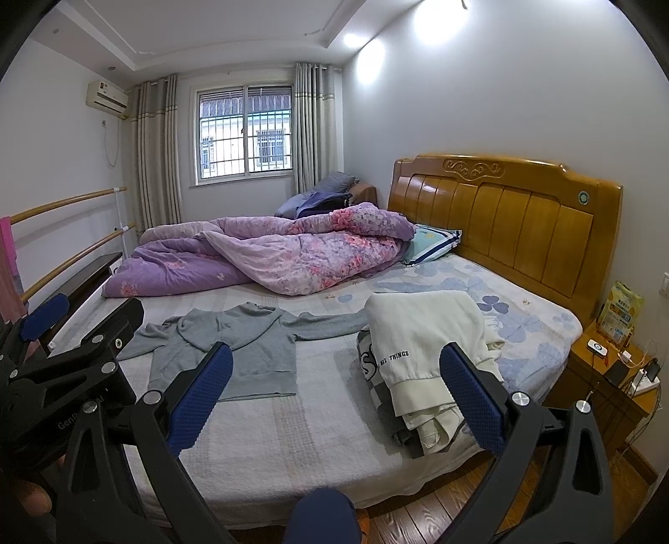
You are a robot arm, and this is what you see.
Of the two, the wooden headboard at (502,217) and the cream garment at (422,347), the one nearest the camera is the cream garment.
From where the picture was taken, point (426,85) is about 1519 mm away.
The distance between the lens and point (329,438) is 449 mm.
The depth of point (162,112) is 2322 mm.
